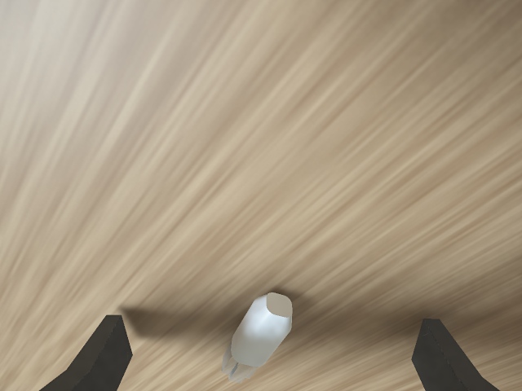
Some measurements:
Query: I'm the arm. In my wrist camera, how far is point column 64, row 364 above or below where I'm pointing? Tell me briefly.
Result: 3.3 centimetres down relative to the gripper axis.
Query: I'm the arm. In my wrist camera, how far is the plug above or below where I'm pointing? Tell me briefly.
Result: 1.2 centimetres up relative to the gripper axis.
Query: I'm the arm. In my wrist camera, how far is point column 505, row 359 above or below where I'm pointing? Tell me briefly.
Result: 1.9 centimetres down relative to the gripper axis.
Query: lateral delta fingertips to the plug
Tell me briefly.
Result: About 0.4 centimetres to the left, I think.
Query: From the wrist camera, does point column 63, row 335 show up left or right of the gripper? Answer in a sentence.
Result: For point column 63, row 335, it's left.
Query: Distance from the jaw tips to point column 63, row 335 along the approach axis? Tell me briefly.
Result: 0.7 centimetres more.
